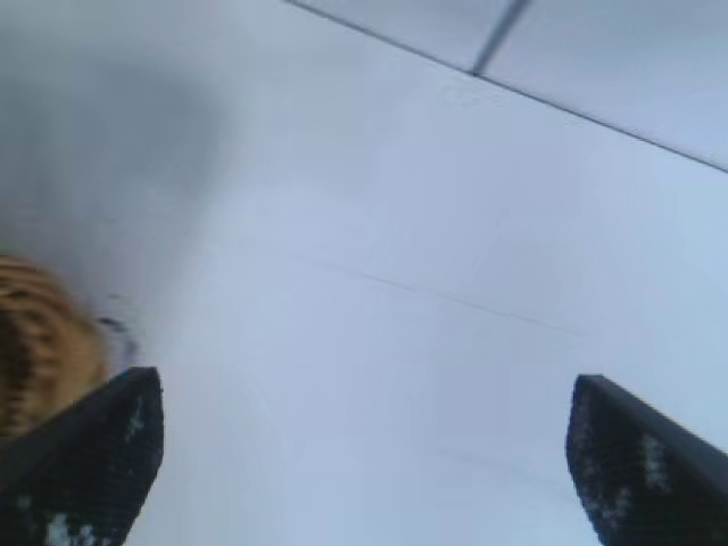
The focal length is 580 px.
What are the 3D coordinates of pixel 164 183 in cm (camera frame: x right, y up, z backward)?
(-9.6, 3.6, -27.8)

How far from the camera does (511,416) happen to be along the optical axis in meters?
0.275

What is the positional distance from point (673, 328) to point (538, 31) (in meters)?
0.153

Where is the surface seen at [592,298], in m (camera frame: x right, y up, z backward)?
(0.107, -0.018, -0.279)

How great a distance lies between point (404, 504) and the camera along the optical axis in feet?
0.893

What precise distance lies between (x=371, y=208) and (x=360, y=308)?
0.158ft

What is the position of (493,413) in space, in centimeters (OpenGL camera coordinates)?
(5.9, -7.2, -27.5)

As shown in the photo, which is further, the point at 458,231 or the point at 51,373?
the point at 458,231

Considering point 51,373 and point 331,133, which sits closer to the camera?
point 51,373

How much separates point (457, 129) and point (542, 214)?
2.27 inches

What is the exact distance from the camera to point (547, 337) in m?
0.277

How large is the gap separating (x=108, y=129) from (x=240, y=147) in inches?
2.45

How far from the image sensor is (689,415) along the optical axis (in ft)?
0.907

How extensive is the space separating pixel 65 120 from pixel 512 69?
0.213 m

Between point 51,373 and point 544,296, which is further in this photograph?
point 544,296

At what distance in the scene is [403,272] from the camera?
0.278 metres

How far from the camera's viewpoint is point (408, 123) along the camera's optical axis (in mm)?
281

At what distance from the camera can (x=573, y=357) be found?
0.909 ft

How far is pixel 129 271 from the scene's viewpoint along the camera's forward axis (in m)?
0.276

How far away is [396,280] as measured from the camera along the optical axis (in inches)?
10.93

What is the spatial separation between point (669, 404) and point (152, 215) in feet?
0.849
